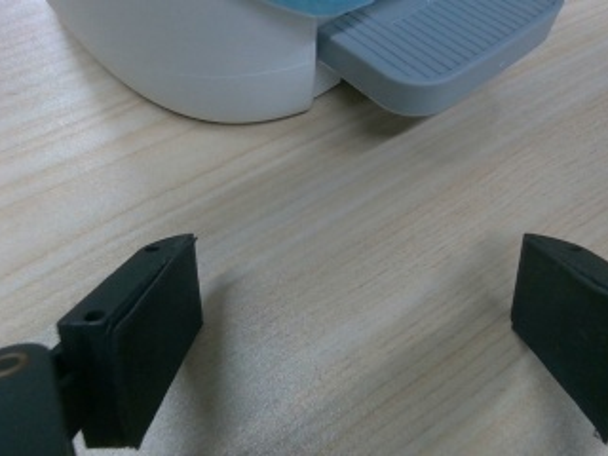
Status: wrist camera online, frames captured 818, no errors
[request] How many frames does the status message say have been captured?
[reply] 818 frames
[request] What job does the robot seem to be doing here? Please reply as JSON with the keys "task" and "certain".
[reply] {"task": "possibly approaching the white and grey plastic object on the table", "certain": false}
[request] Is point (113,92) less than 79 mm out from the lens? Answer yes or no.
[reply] no
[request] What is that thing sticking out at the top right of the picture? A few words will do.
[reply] A grey ribbed plastic tab, like a pedal
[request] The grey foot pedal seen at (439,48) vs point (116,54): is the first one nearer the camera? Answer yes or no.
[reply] yes
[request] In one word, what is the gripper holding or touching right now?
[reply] Nothing
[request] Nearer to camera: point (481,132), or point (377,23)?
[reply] point (377,23)
